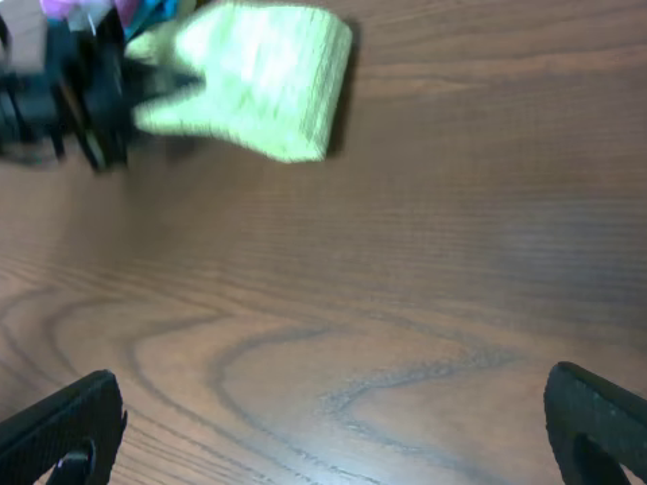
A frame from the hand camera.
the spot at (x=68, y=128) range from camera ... 311 millimeters.
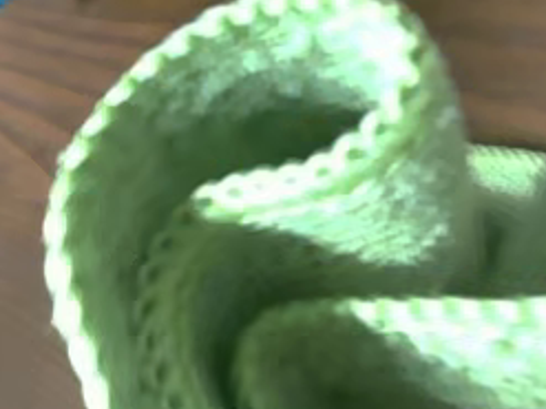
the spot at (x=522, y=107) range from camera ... 157 millimeters.
